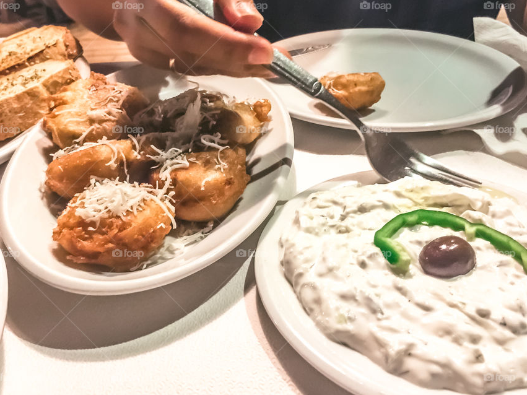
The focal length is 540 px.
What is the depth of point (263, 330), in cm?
25.5
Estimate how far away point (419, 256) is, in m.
0.253
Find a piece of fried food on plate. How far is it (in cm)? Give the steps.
Position in the image: (208, 116)
Opposite edges: (139, 113), (269, 119)
Size in the image = sqrt((269 - 139)**2 + (119 - 113)**2) = 130 px
Physical size ~ 8.1 cm
Distance = focal length * physical size / size in the image = 540 * 8.1 / 130 = 33.6 cm
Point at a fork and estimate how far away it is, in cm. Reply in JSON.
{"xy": [375, 139], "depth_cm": 33.7}
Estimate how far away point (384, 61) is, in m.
0.450
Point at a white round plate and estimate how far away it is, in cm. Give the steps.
Position in the image: (223, 238)
Opposite edges: (5, 243), (293, 144)
Size in the image = sqrt((293 - 5)**2 + (243 - 144)**2) = 305 px
Physical size ~ 16.5 cm
Distance = focal length * physical size / size in the image = 540 * 16.5 / 305 = 29.2 cm
